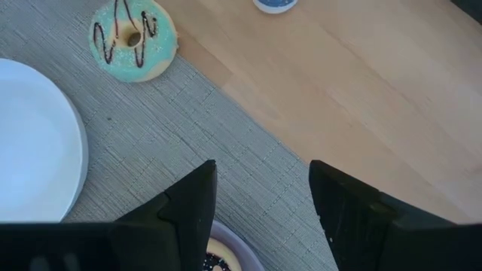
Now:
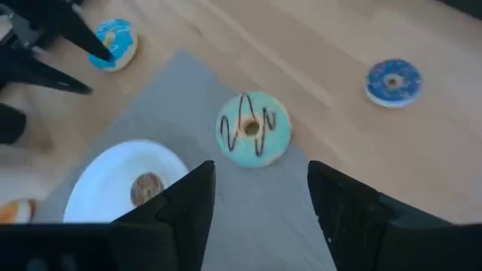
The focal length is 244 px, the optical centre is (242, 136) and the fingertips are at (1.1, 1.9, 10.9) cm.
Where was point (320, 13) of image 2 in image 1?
out of view
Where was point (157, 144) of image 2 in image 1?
[18, 62]
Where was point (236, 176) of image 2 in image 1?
[119, 93]
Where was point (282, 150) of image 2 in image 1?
[168, 60]
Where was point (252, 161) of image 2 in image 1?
[134, 74]
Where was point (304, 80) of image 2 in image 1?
out of view
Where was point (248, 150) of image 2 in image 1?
[127, 62]
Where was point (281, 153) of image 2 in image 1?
[167, 64]
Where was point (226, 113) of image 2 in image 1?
[99, 19]
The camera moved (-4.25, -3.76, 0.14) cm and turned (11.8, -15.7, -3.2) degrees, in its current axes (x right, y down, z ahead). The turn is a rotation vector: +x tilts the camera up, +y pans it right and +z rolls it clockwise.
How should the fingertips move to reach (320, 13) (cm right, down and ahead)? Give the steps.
Match in image 1: out of view, so can't triangulate
Depth ≈ 29.4 cm
Right of the camera ≈ 9.5 cm
Down from the camera ≈ -15.0 cm
From the fingertips = (right, down, depth) - fingertips = (9.5, -15.0, 29.4) - (1.1, 1.9, 10.9) = (8.4, -16.9, 18.5) cm
If I closed now, would that point be between the fingertips? no
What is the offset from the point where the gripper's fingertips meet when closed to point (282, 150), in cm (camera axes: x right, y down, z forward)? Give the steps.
Match in image 1: (168, 60)
Lens distortion: small
Without the rotation = (168, 60) rotated by (-11.8, 15.7, 3.2) degrees = (241, 113)
Parallax in x = 241 - 282 = -41 px
Pixels from centre = 241 - 242 = -1 px
Depth = (focal length · move right - pixels from centre · move ahead) / parallax = (244 · (-4.25) - (-1) · 0.14) / (-41) = (-1037 - (-0.14)) / (-41) = -1036.86 / (-41) = 25.3 cm
Right of the camera = (x - centre x) · depth / focal length = (282 - 242) · 25.3 / 244 = 4.1 cm
Down from the camera = (y - centre y) · depth / focal length = (150 - 136) · 25.3 / 244 = 1.5 cm
From the fingertips = (right, down, depth) - fingertips = (4.1, 1.5, 25.3) - (1.1, 1.9, 10.9) = (3.0, -0.4, 14.4) cm
If I closed now, would that point be between the fingertips? no
